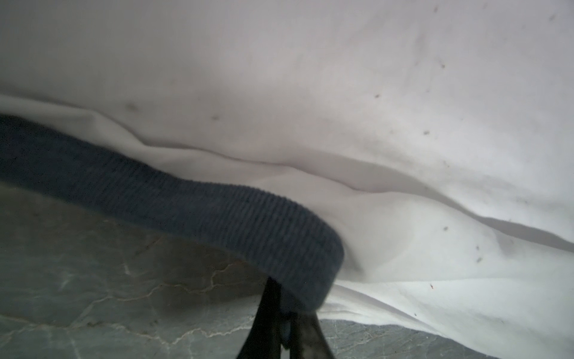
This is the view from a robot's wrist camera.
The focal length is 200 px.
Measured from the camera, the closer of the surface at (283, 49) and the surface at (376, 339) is the surface at (283, 49).
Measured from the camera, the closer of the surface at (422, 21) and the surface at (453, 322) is the surface at (422, 21).
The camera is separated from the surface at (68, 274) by 8 cm.
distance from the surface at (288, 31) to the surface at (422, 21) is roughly 5 cm
